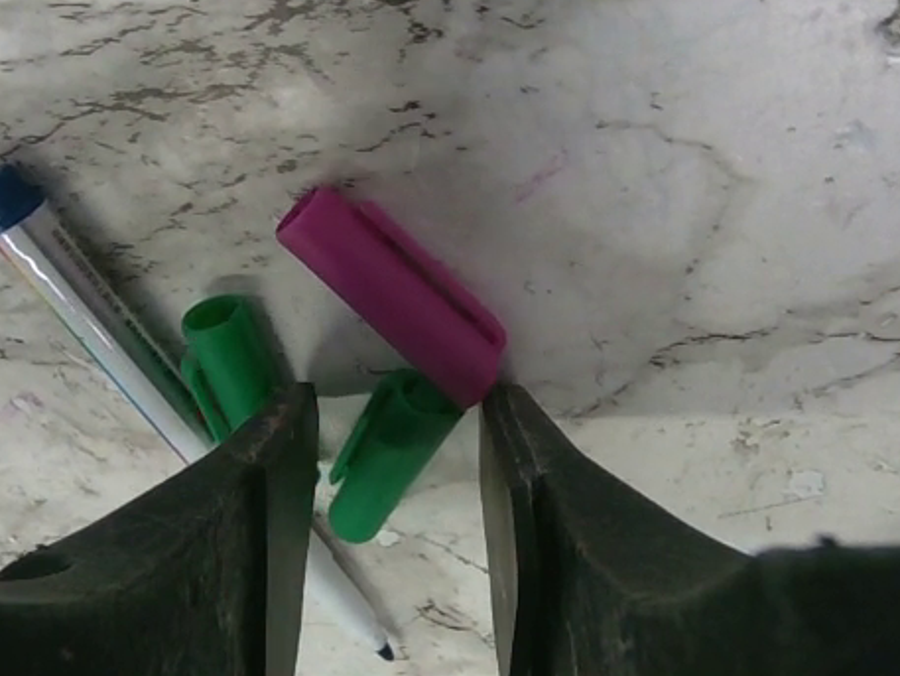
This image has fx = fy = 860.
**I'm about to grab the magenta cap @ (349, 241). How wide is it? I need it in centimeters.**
Something like 1.4 centimeters.

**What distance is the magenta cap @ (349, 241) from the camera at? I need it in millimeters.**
It's 127 millimeters away.

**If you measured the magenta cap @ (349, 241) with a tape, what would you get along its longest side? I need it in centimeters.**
My estimate is 4.2 centimeters.

